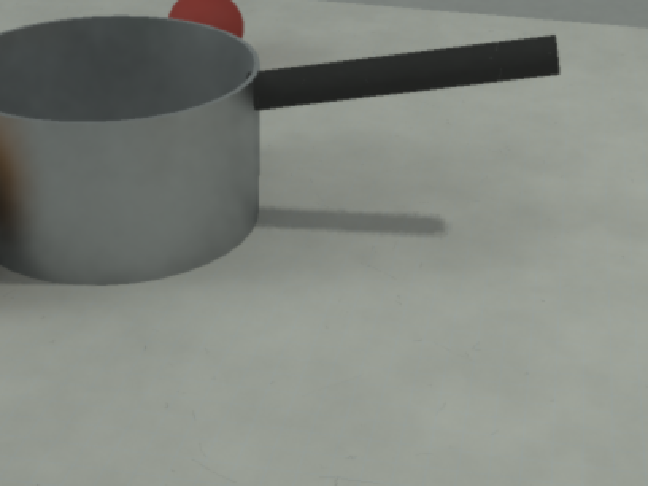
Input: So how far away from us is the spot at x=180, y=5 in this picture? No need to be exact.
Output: about 887 mm
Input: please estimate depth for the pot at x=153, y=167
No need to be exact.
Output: about 591 mm
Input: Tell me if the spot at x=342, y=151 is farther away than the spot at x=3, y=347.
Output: yes
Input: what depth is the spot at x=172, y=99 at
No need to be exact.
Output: about 737 mm
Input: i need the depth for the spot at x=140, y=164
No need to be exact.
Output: about 588 mm
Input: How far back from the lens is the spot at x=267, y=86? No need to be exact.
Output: about 630 mm
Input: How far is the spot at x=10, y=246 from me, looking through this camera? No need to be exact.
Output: about 624 mm
